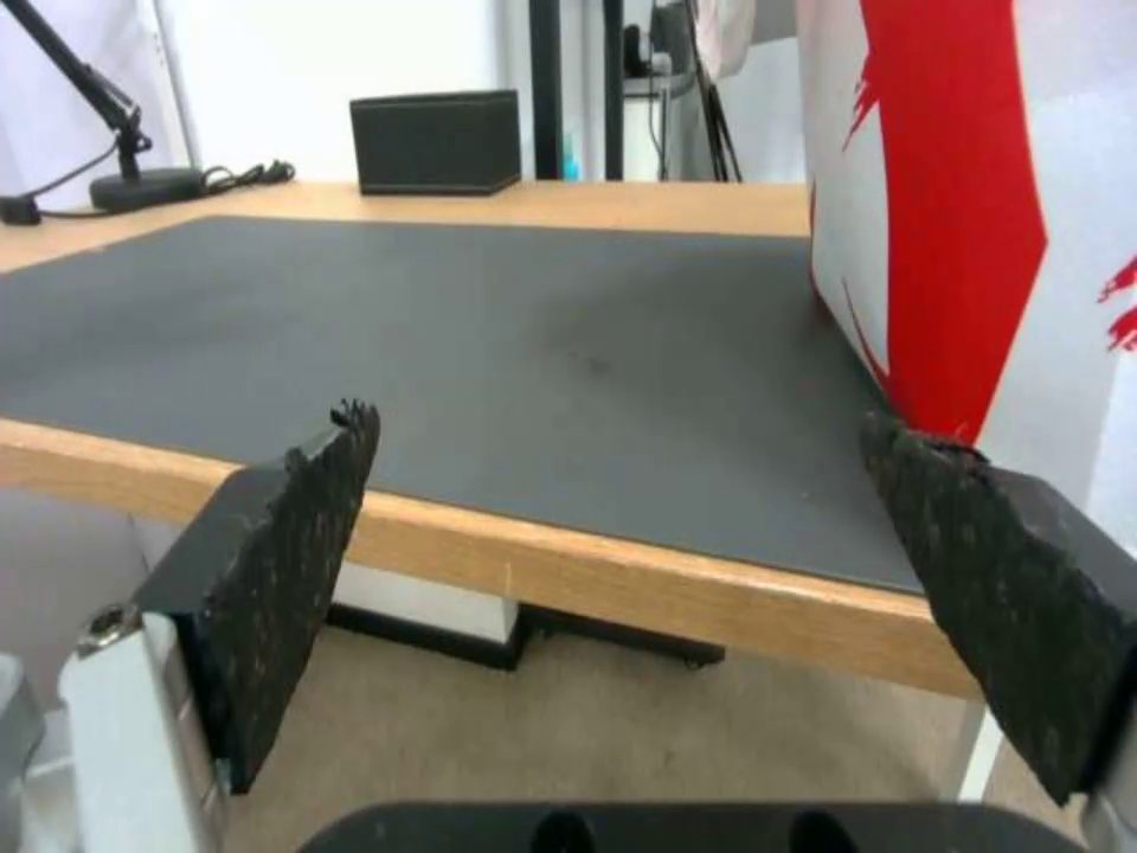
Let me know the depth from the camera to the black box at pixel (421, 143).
~30.0 inches
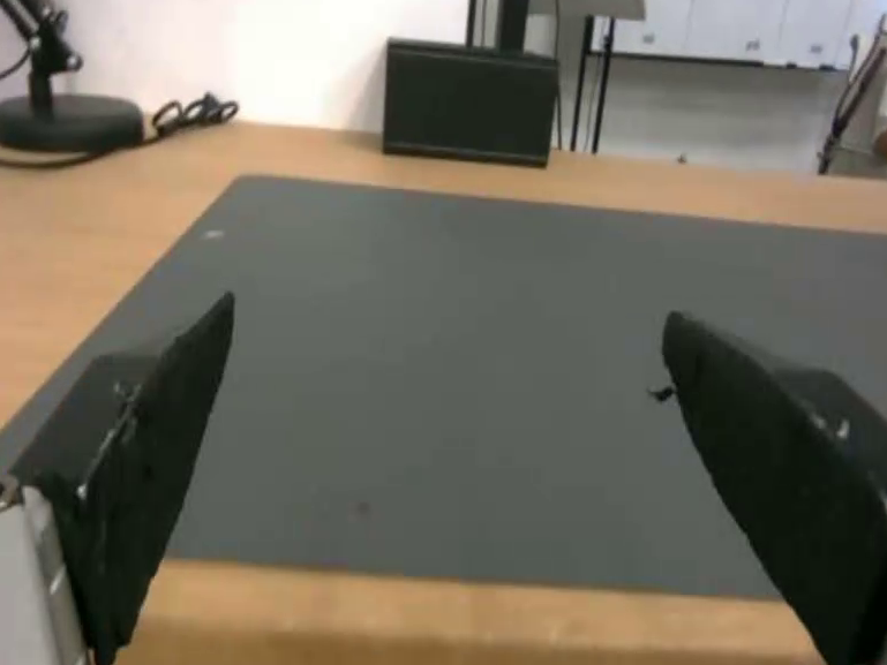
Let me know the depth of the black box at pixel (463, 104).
~25.7 inches
